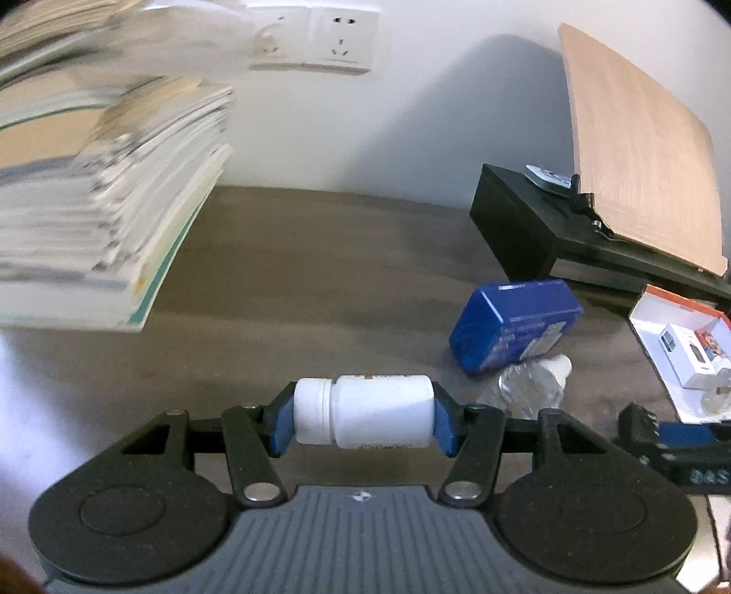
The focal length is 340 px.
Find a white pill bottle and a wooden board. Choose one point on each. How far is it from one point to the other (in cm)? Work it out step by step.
White pill bottle: at (354, 411), depth ~ 12.2 cm
Wooden board: at (643, 194), depth ~ 28.2 cm
Difference across the image ~ 37.4 cm
Depth difference = 28.2 - 12.2 = 16.0 cm
Straight-line distance = sqrt(difference across the image**2 + depth difference**2) = sqrt(37.4**2 + 16.0**2) = 40.7 cm
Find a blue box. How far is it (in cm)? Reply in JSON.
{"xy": [506, 324], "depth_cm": 18.3}
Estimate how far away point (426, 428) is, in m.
0.121
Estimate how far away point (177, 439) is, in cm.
7.5
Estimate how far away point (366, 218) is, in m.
0.380
